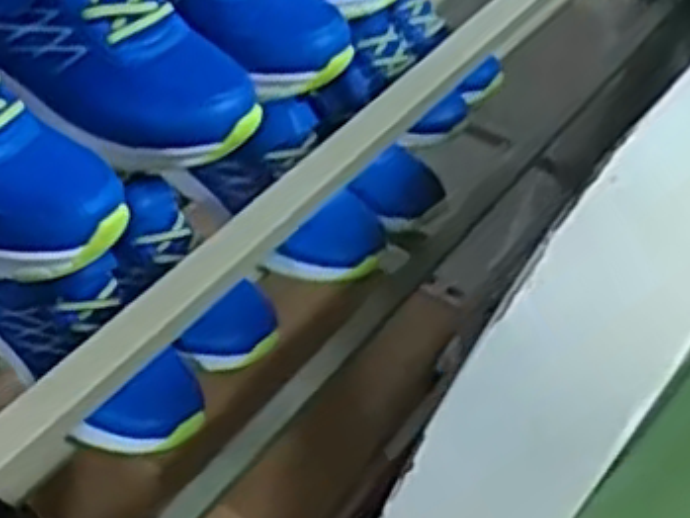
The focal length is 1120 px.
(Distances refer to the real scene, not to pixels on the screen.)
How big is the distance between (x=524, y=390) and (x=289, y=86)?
31.7cm

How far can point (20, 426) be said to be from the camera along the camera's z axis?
0.39 meters

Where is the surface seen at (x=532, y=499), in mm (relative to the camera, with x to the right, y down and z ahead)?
(43, 58, 284)

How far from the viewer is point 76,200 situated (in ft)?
1.45

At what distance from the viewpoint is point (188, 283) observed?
475 mm

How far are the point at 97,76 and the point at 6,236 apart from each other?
0.11m

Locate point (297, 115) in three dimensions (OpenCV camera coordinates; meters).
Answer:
(-0.039, -0.100, 0.829)

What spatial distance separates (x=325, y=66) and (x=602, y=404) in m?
0.34

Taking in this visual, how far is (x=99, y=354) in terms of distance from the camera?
1.414 feet

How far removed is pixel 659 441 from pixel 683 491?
19 millimetres

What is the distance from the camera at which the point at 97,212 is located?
0.45 metres

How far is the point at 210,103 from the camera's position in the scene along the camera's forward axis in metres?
0.51

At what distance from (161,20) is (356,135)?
12.0 cm

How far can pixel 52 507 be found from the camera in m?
0.86

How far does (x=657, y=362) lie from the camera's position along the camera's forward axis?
0.28 meters

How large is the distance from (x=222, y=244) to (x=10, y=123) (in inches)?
4.19

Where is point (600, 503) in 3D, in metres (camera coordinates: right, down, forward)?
(0.088, 0.089, 0.430)

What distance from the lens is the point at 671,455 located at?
1.376 ft
